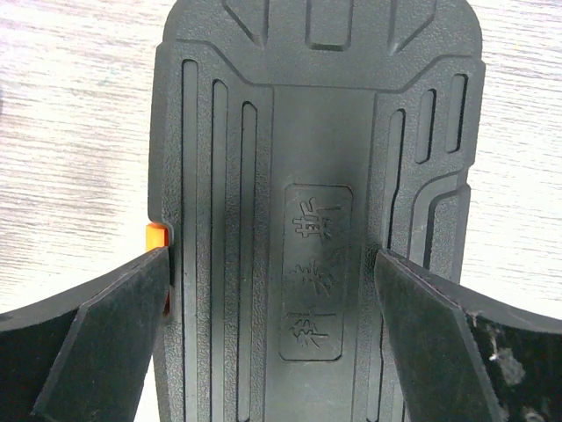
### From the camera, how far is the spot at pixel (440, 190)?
14.5 centimetres

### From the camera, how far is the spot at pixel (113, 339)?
9.8 centimetres

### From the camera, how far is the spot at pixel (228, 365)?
15.7 centimetres

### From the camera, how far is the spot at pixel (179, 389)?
15.8 centimetres

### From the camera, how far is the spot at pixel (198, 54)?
13.7 centimetres

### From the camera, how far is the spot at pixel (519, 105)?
20.3 centimetres

